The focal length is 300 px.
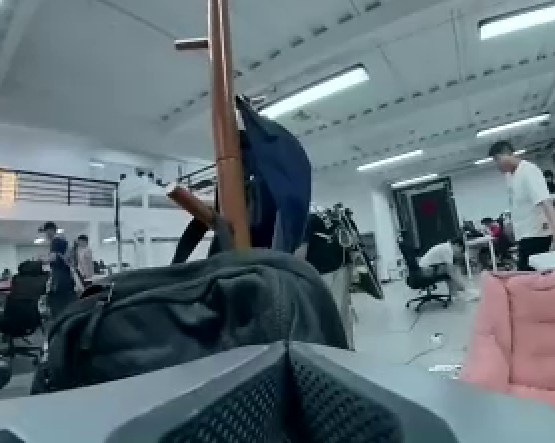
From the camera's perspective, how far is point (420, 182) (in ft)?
16.363

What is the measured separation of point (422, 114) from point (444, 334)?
9.761ft

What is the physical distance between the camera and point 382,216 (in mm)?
4909

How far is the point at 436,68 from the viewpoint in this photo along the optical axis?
2.909 m

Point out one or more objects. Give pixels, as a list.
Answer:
- backpack (184, 314)

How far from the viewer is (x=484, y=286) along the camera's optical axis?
1.235 m

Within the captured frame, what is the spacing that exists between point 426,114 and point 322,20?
8.333 ft

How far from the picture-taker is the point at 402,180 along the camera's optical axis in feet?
16.894

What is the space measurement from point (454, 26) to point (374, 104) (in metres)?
1.576

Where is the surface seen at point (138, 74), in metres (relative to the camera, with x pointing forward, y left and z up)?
(2.517, 1.320, 1.362)

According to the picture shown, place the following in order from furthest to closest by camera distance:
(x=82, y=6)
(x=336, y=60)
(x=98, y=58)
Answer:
1. (x=336, y=60)
2. (x=98, y=58)
3. (x=82, y=6)

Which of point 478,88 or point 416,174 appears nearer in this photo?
point 478,88

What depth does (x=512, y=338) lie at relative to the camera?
41.06 inches

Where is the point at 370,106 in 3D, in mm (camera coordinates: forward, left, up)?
(3751, -1243, 1540)

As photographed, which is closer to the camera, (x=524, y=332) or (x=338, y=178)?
(x=524, y=332)

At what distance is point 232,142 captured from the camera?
36.4 cm

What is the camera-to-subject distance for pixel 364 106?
12.252 feet

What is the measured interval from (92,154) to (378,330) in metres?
4.464
